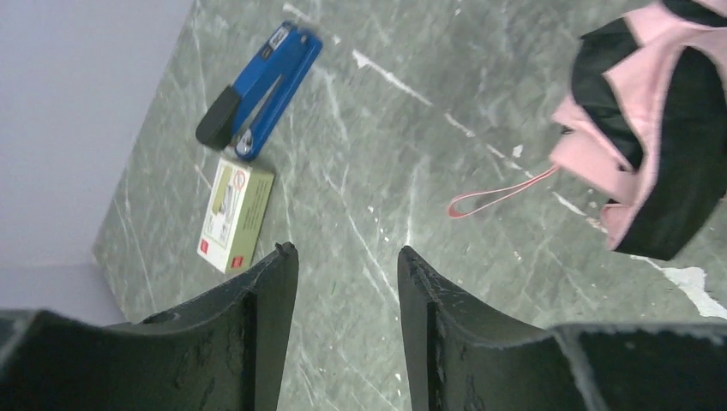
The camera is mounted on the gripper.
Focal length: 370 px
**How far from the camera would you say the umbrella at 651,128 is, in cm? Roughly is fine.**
About 17 centimeters.

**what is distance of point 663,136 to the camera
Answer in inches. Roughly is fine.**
Roughly 6 inches from the viewpoint.

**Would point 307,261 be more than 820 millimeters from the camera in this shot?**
no

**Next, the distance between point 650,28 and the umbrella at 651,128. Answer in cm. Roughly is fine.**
5 centimeters or so.

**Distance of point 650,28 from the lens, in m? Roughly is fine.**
0.17 meters, roughly.

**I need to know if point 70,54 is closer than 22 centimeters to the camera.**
no

